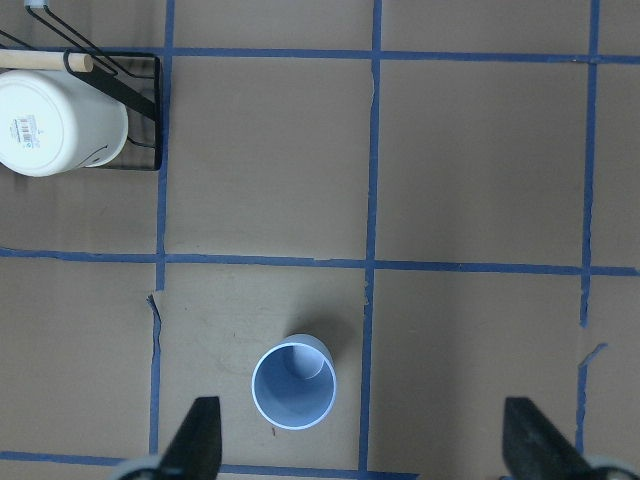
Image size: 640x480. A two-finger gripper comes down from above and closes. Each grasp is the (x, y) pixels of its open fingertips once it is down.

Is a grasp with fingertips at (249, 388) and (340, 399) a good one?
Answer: Yes

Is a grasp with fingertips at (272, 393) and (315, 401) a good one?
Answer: No

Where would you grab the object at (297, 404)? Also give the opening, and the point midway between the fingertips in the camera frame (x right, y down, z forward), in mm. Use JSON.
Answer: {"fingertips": [[252, 363], [340, 393]], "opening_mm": 90, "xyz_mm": [-26, 132, 450]}

